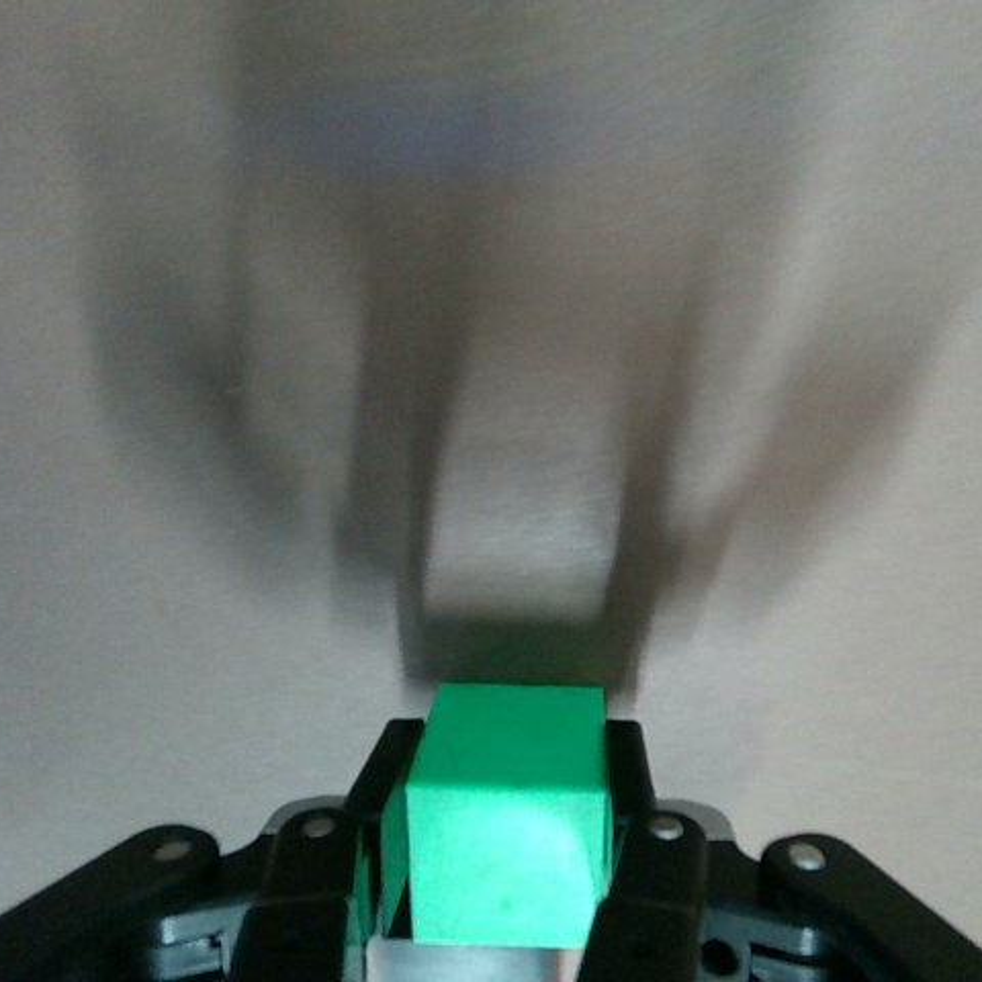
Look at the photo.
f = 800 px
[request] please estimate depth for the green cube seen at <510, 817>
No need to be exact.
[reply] 0.13 m
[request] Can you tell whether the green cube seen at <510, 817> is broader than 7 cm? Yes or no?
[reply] no
